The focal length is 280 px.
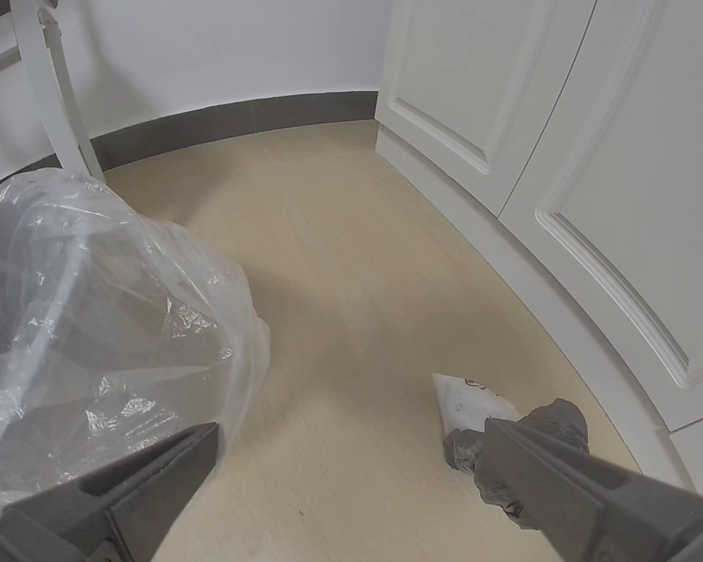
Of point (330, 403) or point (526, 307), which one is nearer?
point (330, 403)

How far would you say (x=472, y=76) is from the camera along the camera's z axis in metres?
0.353

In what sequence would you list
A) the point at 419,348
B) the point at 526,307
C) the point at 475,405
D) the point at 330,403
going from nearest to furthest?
the point at 475,405 → the point at 330,403 → the point at 419,348 → the point at 526,307

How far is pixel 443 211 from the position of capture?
54.3 centimetres

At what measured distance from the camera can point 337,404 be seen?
306 millimetres

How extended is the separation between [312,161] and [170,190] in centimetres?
32.5

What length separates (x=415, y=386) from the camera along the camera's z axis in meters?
0.327

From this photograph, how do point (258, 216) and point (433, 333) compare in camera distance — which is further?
point (258, 216)

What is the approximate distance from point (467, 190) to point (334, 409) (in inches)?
16.06

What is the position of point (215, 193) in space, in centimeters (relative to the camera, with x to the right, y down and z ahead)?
(-27.5, -17.8, 52.8)

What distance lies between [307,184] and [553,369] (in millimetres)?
553

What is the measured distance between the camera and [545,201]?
323 mm

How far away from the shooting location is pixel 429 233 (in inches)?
20.09

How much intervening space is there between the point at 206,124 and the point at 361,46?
0.467 meters

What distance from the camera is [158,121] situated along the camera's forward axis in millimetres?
555

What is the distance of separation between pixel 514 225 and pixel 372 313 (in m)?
0.247

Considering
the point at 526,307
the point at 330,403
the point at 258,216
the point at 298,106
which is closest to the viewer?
the point at 330,403

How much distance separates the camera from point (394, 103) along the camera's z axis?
1.786 ft

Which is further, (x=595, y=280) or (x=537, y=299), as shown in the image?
(x=537, y=299)

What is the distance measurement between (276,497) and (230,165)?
63.5 cm

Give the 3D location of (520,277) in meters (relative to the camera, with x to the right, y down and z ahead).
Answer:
(0.271, -0.006, 0.415)

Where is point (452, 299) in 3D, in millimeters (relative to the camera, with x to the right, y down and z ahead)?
(154, 28, 418)

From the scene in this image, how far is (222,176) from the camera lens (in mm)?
565
